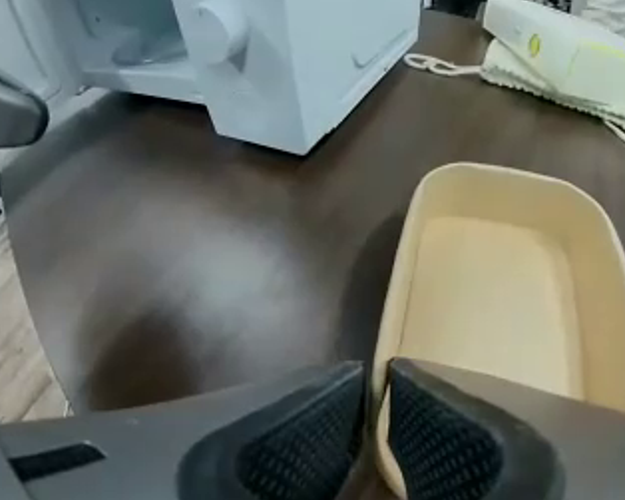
Locate any container with one point.
(514, 285)
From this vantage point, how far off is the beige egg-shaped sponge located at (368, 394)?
can't see any beige egg-shaped sponge
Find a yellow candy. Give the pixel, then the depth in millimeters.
no yellow candy in view
how far apart the spot at pixel (576, 208) and the spot at pixel (192, 152)
approx. 304 millimetres
